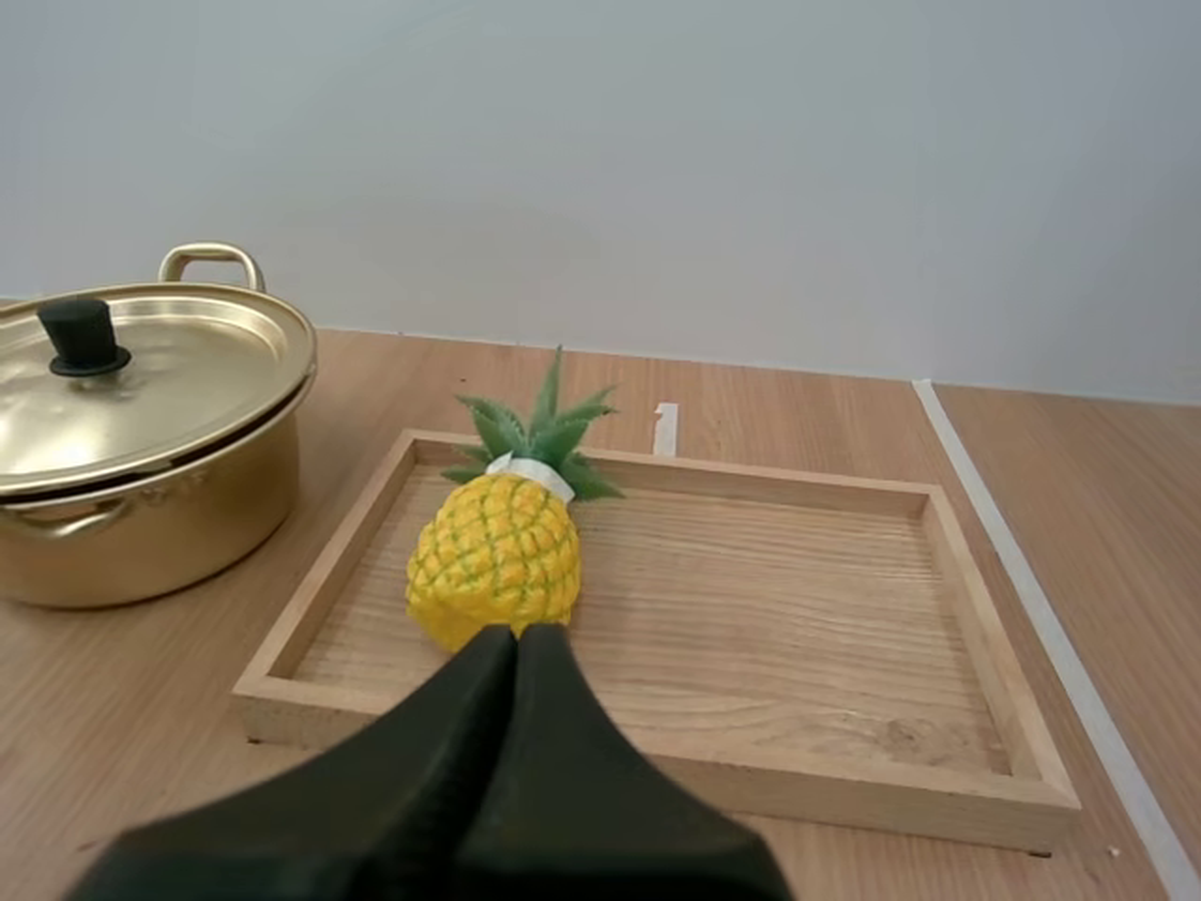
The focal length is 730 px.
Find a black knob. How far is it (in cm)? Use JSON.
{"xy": [77, 323], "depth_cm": 27.6}
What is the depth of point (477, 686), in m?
0.090
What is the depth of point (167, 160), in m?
0.450
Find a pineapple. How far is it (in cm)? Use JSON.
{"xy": [494, 558], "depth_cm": 23.1}
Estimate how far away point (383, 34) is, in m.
0.395
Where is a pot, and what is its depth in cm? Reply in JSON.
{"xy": [152, 395], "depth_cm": 28.0}
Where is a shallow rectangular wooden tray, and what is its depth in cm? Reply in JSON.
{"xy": [790, 637], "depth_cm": 28.2}
